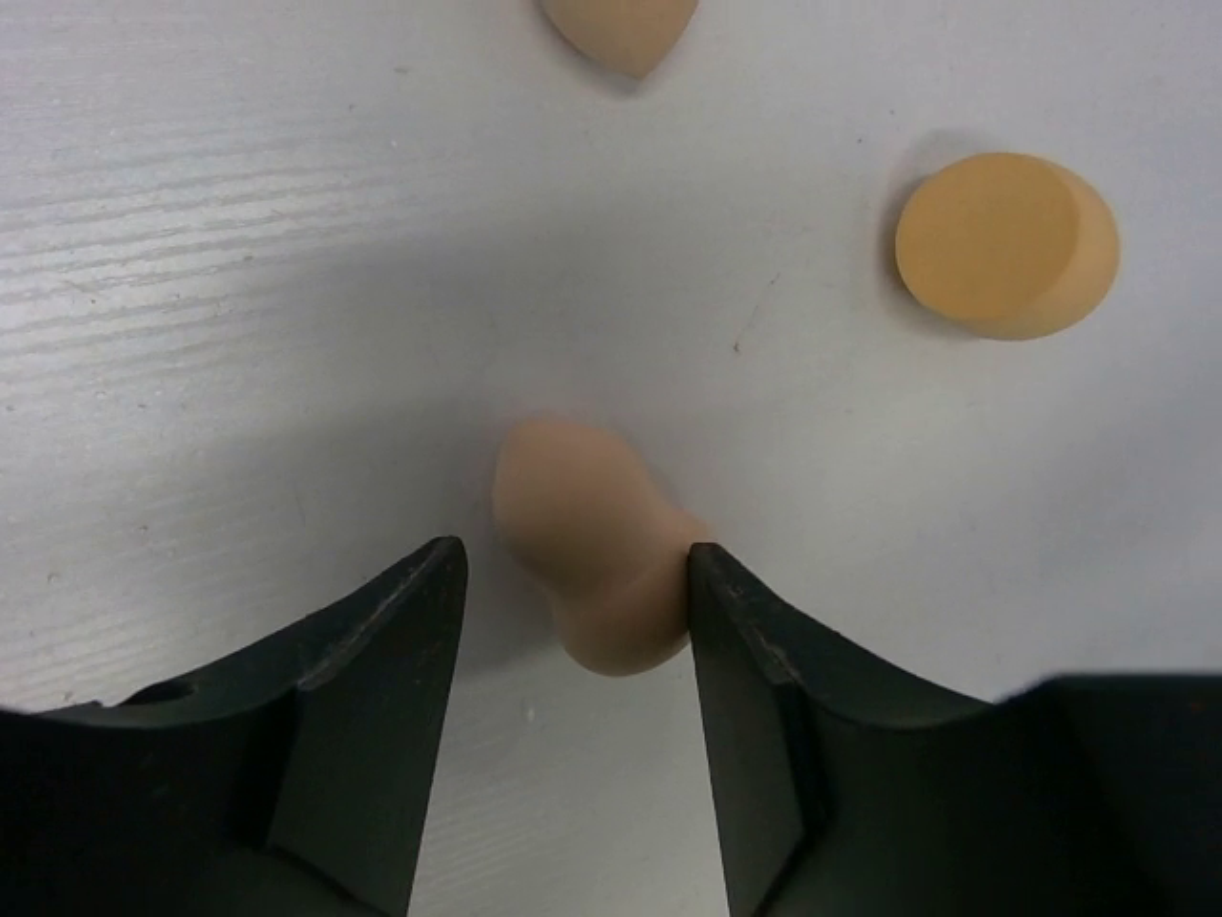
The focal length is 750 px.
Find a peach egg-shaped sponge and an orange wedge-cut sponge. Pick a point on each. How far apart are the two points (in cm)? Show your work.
Peach egg-shaped sponge: pixel (583, 547), depth ~ 14.0 cm
Orange wedge-cut sponge: pixel (1007, 245), depth ~ 16.1 cm
Offset across the image ~ 11.1 cm
Depth offset = 16.1 - 14.0 = 2.1 cm
Total distance = sqrt(offset across the image**2 + depth offset**2) = sqrt(11.1**2 + 2.1**2) = 11.3 cm
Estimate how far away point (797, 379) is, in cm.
18.1
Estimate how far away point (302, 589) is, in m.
0.151
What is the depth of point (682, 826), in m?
0.197
